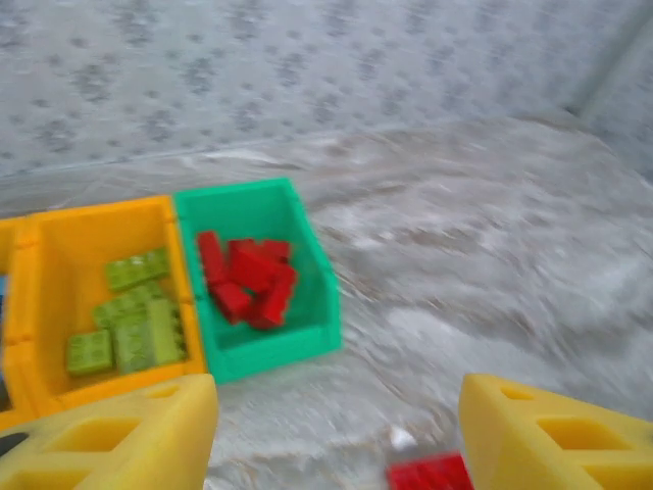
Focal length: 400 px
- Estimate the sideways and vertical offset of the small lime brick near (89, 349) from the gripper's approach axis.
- 213 millimeters left / 157 millimeters down
